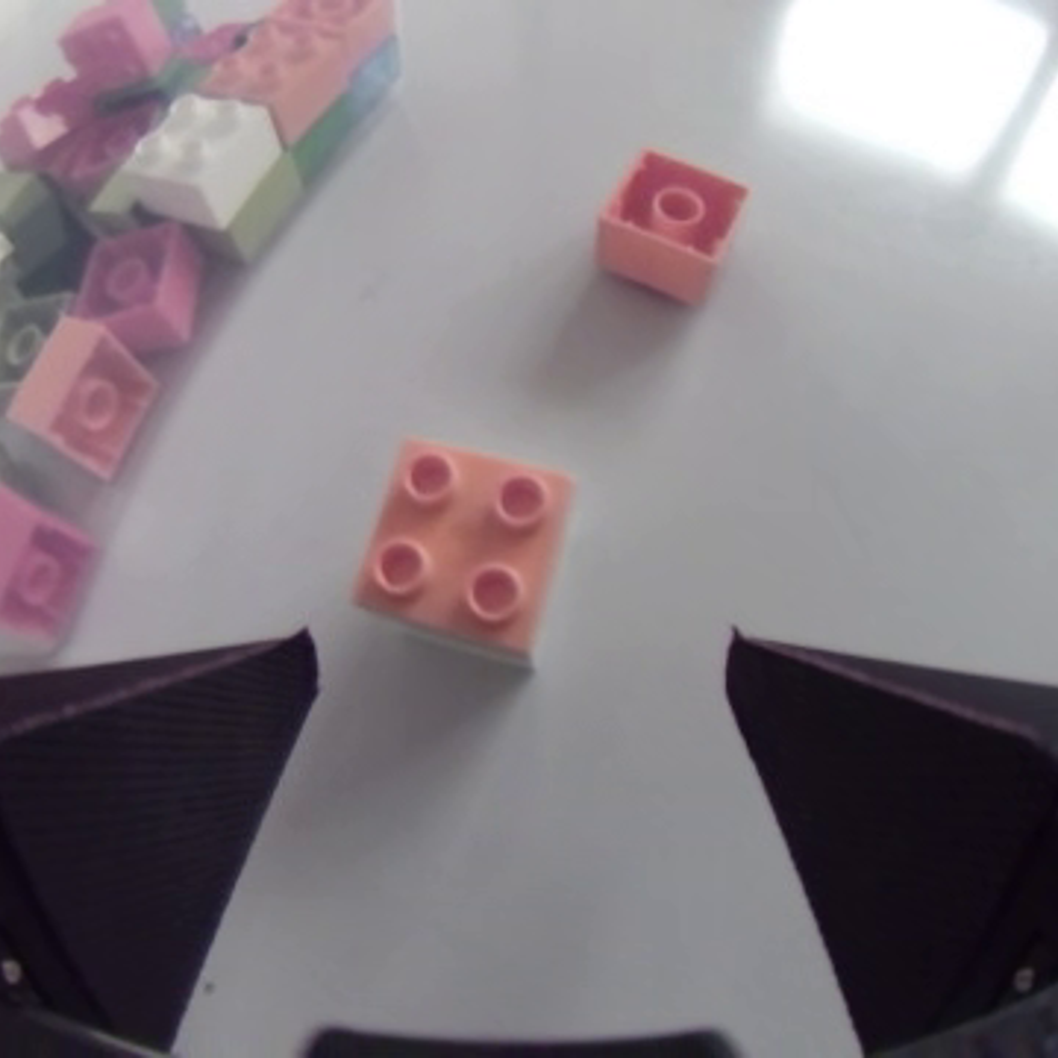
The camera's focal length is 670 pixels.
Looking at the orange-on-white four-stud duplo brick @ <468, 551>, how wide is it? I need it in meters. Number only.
0.031
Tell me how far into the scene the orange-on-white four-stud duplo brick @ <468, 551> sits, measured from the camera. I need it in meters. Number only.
0.110
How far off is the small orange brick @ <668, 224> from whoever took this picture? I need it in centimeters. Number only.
15.6
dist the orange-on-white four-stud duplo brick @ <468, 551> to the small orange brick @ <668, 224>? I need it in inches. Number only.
3.9
